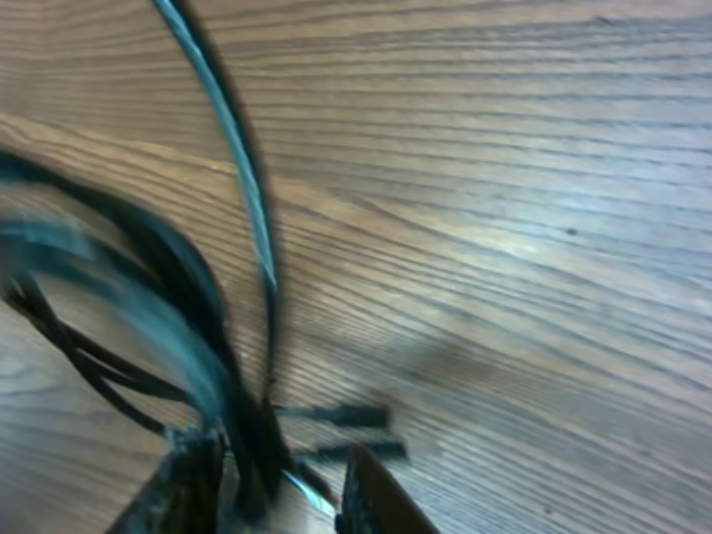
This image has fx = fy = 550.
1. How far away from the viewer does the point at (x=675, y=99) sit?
The camera is 23.1 cm from the point at (x=675, y=99).
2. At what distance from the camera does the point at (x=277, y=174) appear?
About 28.7 cm from the camera.
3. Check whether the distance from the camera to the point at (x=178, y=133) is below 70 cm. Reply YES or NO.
YES
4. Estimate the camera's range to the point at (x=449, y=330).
It's about 25.5 cm away.
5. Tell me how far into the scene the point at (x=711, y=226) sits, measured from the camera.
Depth: 22.5 cm.
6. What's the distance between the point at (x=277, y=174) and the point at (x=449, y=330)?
Straight line: 11.9 cm.
